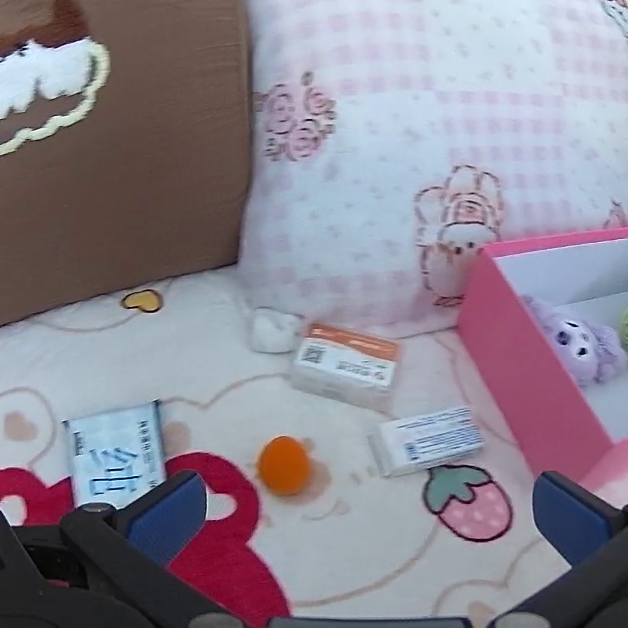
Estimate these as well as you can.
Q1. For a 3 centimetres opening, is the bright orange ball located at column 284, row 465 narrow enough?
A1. no

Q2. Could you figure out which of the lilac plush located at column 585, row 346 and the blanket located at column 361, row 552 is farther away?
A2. lilac plush

